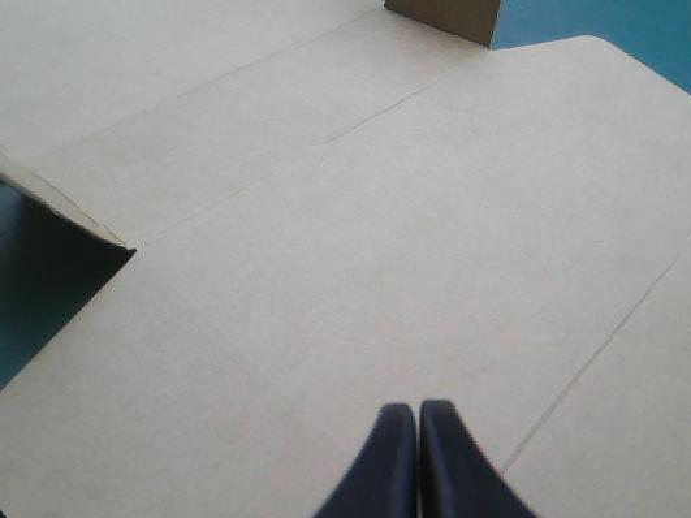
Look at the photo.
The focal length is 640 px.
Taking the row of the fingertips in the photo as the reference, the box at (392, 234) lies above it.
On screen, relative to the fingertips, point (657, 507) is lower.
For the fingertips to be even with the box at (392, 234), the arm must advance 22.5 cm.
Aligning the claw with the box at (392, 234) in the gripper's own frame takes 1.0 cm to the left and 2.6 cm down.
